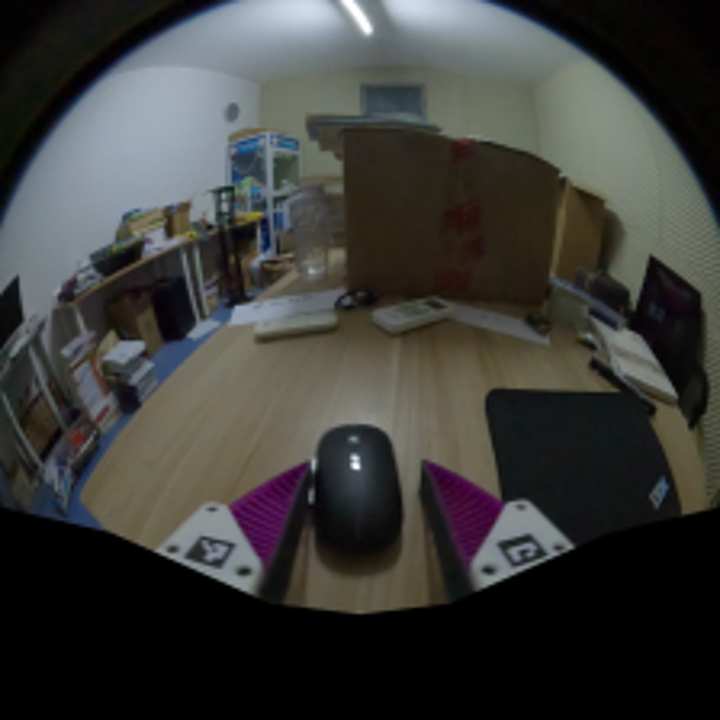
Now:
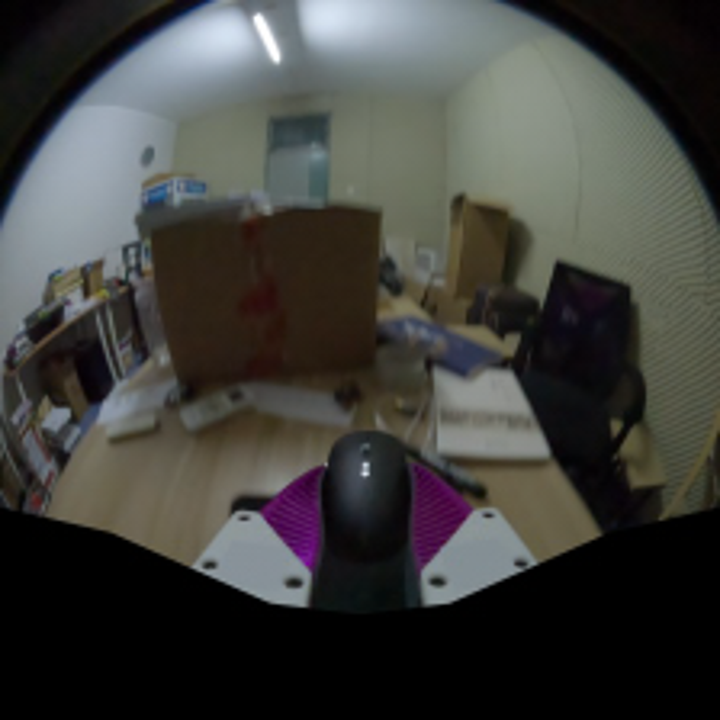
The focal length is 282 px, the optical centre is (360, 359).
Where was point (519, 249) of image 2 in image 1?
[612, 240]
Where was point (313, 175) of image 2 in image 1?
hidden
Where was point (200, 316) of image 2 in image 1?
[398, 220]
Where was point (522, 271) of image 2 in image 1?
[615, 261]
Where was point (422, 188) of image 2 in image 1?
hidden
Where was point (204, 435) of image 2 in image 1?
[408, 336]
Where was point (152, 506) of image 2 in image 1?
[363, 409]
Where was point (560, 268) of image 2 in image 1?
[653, 263]
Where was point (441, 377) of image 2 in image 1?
[600, 324]
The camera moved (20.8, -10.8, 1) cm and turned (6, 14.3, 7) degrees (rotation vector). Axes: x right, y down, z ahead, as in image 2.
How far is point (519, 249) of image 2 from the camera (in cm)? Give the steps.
Match in image 1: (612, 240)
Lens distortion: too large to triangulate
Estimated depth ≈ 183.8 cm
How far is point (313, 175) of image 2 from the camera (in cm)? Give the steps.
Match in image 1: hidden, so can't triangulate
Estimated depth ≈ 307.0 cm
